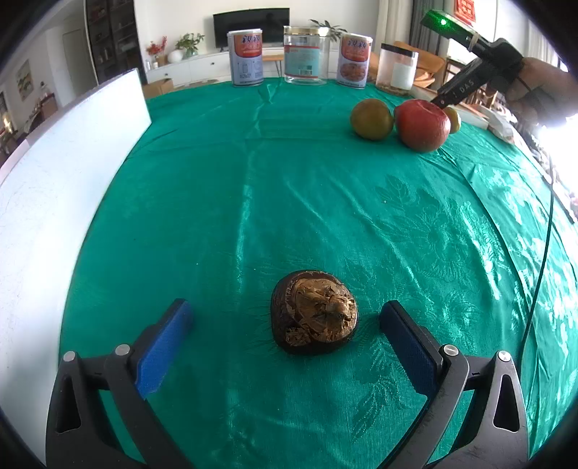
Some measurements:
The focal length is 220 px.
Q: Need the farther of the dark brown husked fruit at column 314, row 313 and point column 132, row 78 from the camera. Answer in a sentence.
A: My answer is point column 132, row 78.
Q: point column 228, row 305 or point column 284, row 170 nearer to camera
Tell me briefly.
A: Going with point column 228, row 305.
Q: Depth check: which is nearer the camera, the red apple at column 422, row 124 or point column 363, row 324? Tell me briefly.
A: Looks like point column 363, row 324.
